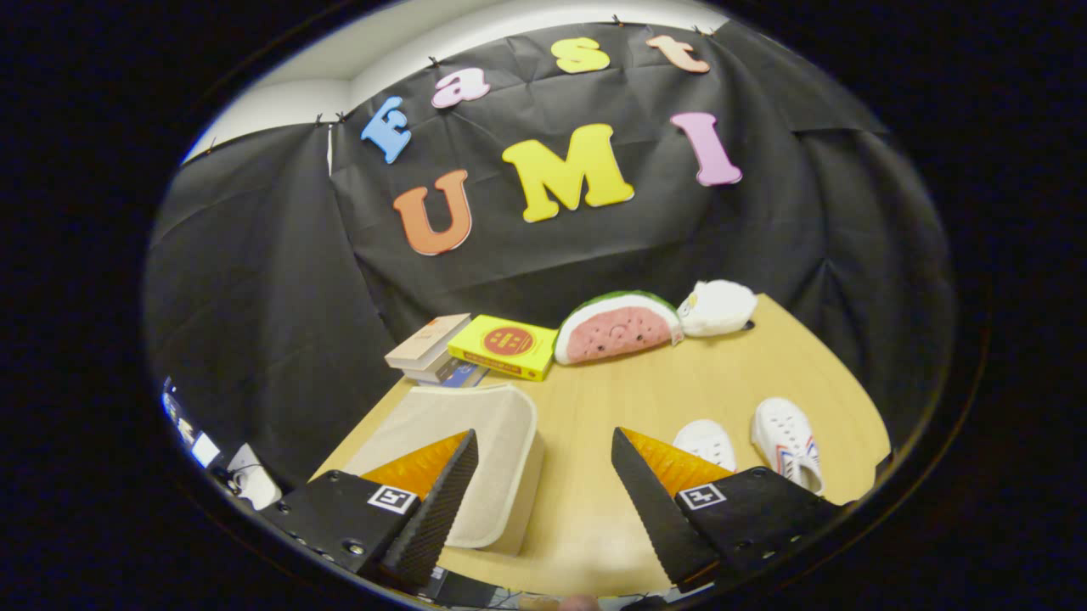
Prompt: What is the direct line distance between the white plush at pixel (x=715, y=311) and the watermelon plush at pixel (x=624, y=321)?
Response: ~22 cm

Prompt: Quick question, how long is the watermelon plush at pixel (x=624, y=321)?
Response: 28 cm, roughly.

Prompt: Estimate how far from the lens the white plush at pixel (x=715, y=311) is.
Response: 54 cm, roughly.

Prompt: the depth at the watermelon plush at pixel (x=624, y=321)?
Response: Estimated at 60 cm.

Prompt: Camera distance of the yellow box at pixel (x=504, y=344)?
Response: Somewhere near 68 cm.

